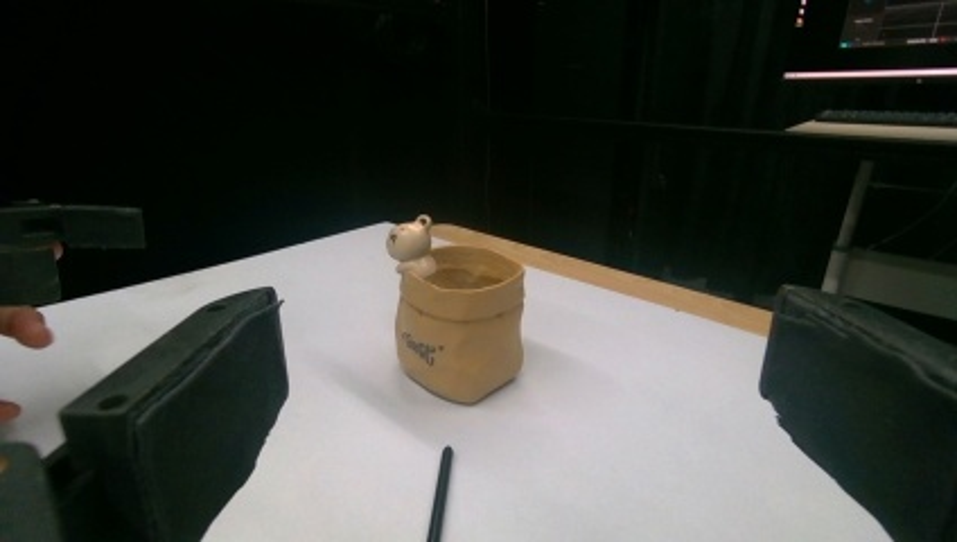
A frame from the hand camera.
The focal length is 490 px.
Please compare the pen seen at (x=439, y=495) and the lit monitor seen at (x=899, y=28) and say which is nearer to the camera. Answer in a sentence. Answer: The pen seen at (x=439, y=495) and the lit monitor seen at (x=899, y=28) differ in depth, and the closer of them is the pen.
How wide is the pot seen at (x=459, y=330), so I know how far to open the claw? Round it. Answer in a sentence. Answer: The real width of the pot seen at (x=459, y=330) is roughly 8 centimetres.
